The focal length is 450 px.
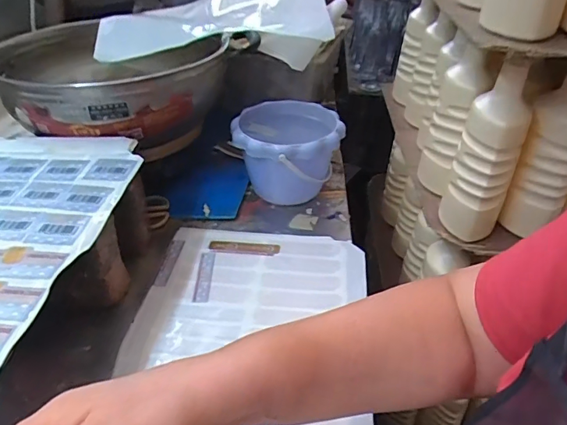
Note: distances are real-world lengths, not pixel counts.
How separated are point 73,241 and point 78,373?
144mm

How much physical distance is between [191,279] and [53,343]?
16.1cm

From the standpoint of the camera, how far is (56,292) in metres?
0.471

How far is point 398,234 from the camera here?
1.013 metres

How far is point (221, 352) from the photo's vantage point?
26.5cm

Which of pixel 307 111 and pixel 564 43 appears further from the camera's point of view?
pixel 307 111

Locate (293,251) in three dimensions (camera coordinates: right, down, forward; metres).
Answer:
(0.013, 0.052, 0.595)

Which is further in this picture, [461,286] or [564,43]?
[564,43]

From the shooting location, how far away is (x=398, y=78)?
39.28 inches

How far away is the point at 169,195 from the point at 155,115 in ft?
0.453

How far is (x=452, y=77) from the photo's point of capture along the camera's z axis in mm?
616

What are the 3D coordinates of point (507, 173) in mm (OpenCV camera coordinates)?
(271, -47, 543)

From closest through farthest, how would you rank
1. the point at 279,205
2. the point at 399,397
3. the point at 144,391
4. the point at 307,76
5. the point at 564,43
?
the point at 144,391, the point at 399,397, the point at 564,43, the point at 279,205, the point at 307,76

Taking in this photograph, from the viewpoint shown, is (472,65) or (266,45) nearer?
(472,65)

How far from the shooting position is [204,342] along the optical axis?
1.567ft

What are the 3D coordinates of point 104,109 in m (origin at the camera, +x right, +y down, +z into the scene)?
(-0.217, -0.124, 0.545)

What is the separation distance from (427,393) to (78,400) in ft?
0.760

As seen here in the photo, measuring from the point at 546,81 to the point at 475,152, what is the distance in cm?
16.1

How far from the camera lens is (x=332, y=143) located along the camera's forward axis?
2.021 feet

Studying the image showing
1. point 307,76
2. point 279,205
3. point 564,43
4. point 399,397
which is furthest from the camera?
point 307,76

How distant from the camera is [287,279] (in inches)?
21.72

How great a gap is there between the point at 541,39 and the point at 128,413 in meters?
0.469

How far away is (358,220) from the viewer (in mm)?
1208
